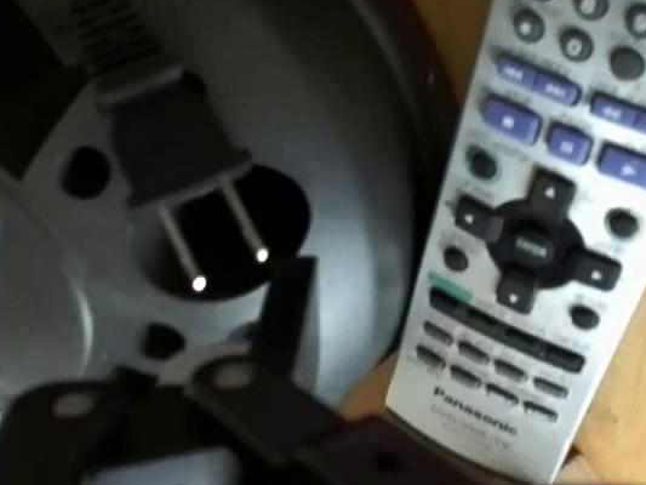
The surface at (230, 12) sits 19.8 cm from the camera.
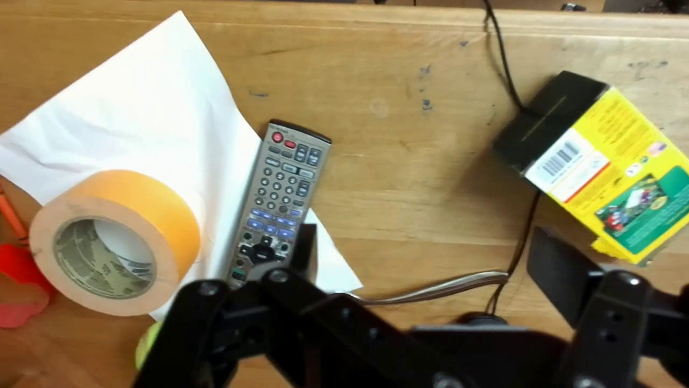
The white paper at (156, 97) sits 30.5 cm from the camera.
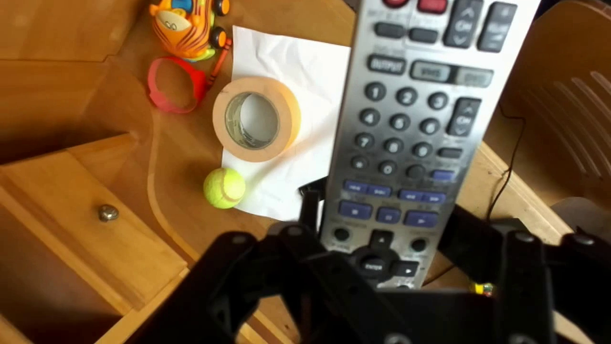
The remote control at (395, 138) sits 12.2 cm from the camera.
